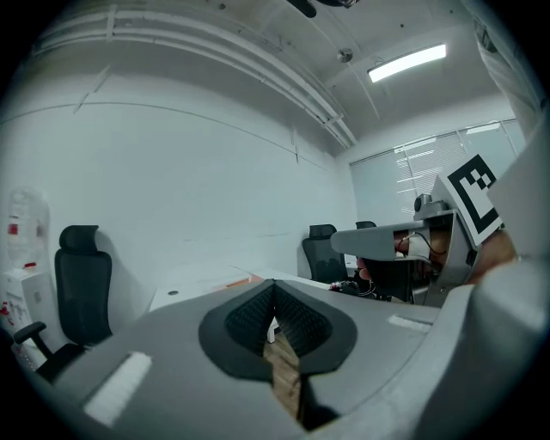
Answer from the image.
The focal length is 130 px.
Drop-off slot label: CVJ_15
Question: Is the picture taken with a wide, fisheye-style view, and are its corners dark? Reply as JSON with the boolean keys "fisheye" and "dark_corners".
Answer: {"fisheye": true, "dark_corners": true}

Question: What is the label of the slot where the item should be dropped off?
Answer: The drop-off slot label is CVJ_15.

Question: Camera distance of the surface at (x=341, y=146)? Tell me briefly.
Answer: Looks like 2.43 m.

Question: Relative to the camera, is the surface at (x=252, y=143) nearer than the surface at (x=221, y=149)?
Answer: Nope

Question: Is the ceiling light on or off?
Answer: It is on.

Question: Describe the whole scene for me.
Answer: This is a wide-angle view of an indoor room with pale walls, exposed pipes near the ceiling and dark office chairs. The jaws of a black and grey gripper fill the lower part of the view, and on the right there is another grey device with a black-and-white square marker. A window or glass panel with blinds is visible behind it.

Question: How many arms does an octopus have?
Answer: An octopus has eight arms.

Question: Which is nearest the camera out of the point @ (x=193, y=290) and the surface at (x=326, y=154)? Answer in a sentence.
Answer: The point @ (x=193, y=290) is closest.

